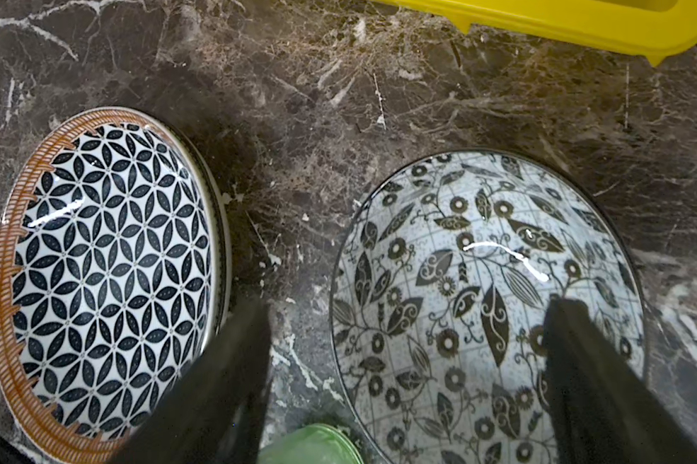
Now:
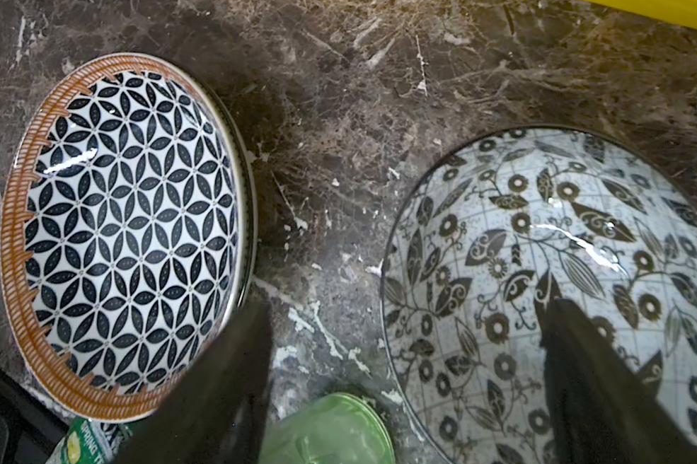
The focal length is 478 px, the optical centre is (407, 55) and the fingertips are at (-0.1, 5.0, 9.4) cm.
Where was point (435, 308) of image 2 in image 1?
[387, 327]
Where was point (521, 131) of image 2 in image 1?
[446, 156]
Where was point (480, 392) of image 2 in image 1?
[430, 404]
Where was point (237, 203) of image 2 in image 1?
[210, 243]
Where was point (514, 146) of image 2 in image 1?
[444, 169]
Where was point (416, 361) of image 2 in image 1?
[366, 377]
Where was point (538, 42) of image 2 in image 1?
[482, 72]
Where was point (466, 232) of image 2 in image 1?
[415, 254]
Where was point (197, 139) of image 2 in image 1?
[175, 185]
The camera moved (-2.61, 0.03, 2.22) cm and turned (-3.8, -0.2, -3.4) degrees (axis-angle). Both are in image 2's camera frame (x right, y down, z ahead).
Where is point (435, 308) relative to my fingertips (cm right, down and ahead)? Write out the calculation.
In image 1: (387, 327)
Lens distortion: small
Without the rotation = (387, 327) rotated by (3.8, 0.2, 3.4) degrees = (375, 285)
Parallax in x = 375 - 435 = -60 px
Pixels from centre = 375 - 407 = -32 px
Depth = (focal length × move right - pixels from centre × move ahead) / parallax = (478 × (-2.61) - (-32) × 2.22) / (-60) = (-1247.58 - (-71.04)) / (-60) = -1176.54 / (-60) = 19.6 cm
Right of the camera ≈ 1.2 cm
Down from the camera ≈ 9.8 cm
Offset = (right, down, depth) - fingertips = (1.2, 9.8, 19.6) - (-0.1, 5.0, 9.4) = (1.3, 4.8, 10.2) cm
Between the fingers? no
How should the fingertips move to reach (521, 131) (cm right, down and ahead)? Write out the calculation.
In image 1: (446, 156)
Lens distortion: small
Without the rotation = (446, 156) rotated by (3.8, 0.2, 3.4) degrees = (442, 125)
Parallax in x = 442 - 521 = -79 px
Pixels from centre = 442 - 407 = 35 px
Depth = (focal length × move right - pixels from centre × move ahead) / parallax = (478 × (-2.61) - 35 × 2.22) / (-79) = (-1247.58 - 77.7) / (-79) = -1325.28 / (-79) = 16.8 cm
Right of the camera ≈ 4.0 cm
Down from the camera ≈ 2.5 cm
Offset = (right, down, depth) - fingertips = (4.0, 2.5, 16.8) - (-0.1, 5.0, 9.4) = (4.1, -2.5, 7.4) cm
Between the fingers? no
